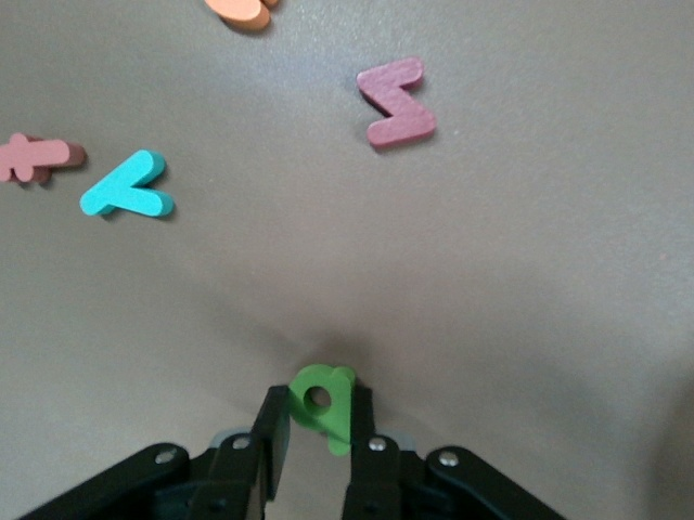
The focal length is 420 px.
<question>Roughly how much farther back than pixel x=248, y=481 is the salmon-pink letter at x=38, y=158, in millimeters?</question>
<answer>57</answer>
<question>Roughly how much farther back than pixel x=635, y=257 is pixel x=55, y=224, in millimeters?</question>
<answer>28</answer>
<question>Taking pixel x=465, y=120 as the reference, how far behind it is pixel x=163, y=358 in depth, in millimeters?</question>
<answer>30</answer>
<question>Find out if the dark green letter at x=338, y=415 is farther than 260 mm from the camera</question>
<answer>nope</answer>
<question>Estimate, in the real 3D scene, the distance from the salmon-pink letter at x=38, y=158 to the dark green letter at x=338, y=415. Report lengths in millimeters.</question>
<answer>146</answer>
<question>Tell me the distance between the camera and pixel x=471, y=185. Report lengths in millimeters.</question>
<answer>143</answer>
